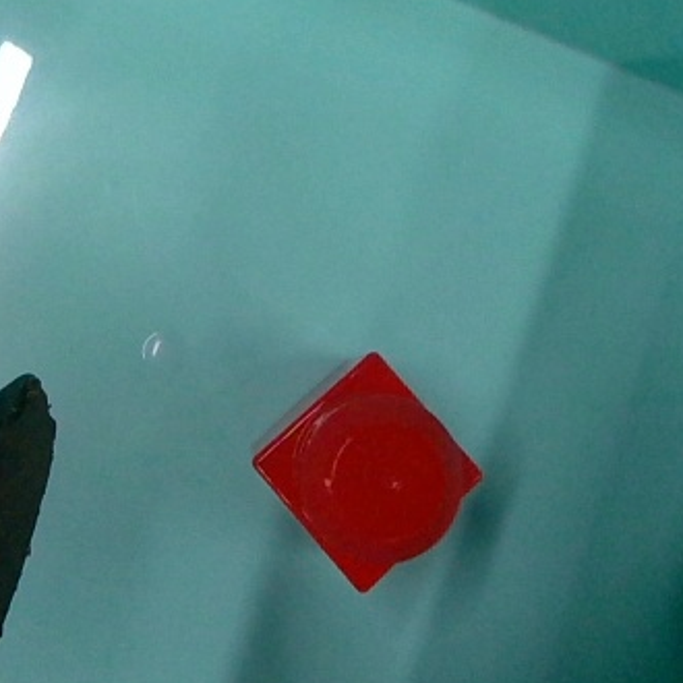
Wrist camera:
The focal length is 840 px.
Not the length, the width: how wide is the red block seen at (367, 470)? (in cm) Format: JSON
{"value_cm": 2.7}
